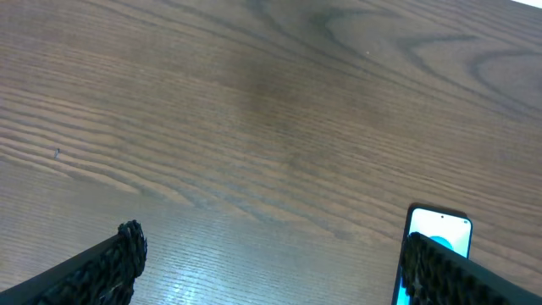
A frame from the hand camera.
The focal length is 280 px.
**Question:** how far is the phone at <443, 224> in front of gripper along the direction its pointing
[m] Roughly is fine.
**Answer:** 0.18 m

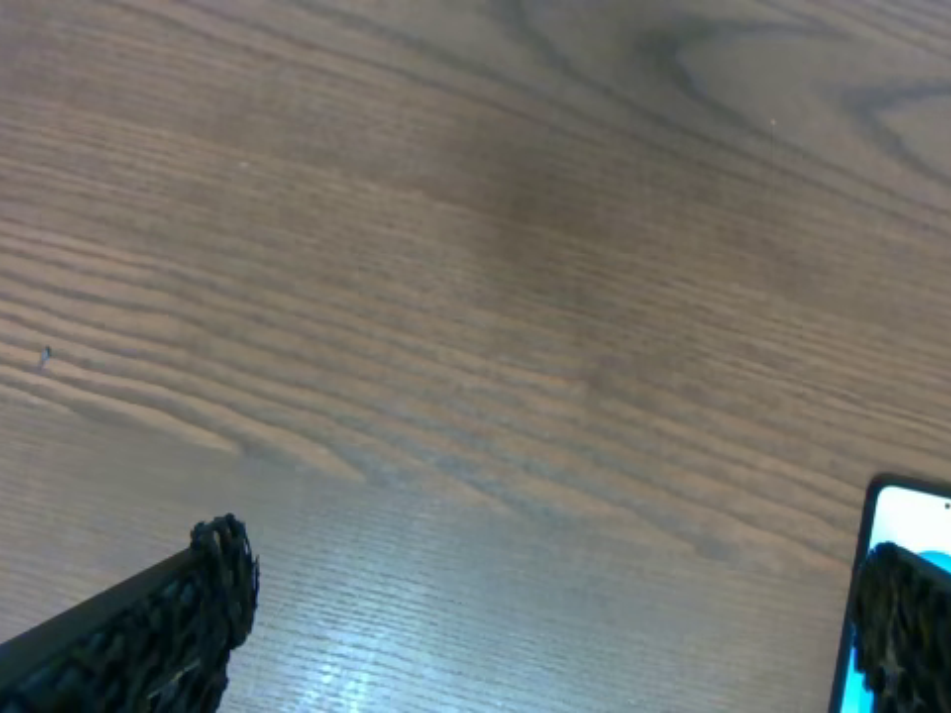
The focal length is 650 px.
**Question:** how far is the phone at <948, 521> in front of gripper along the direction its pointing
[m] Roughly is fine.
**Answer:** 0.18 m

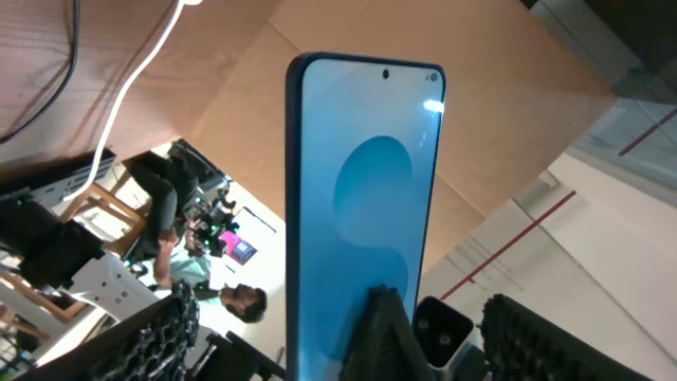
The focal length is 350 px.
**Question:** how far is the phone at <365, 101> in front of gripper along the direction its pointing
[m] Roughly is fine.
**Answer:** 0.05 m

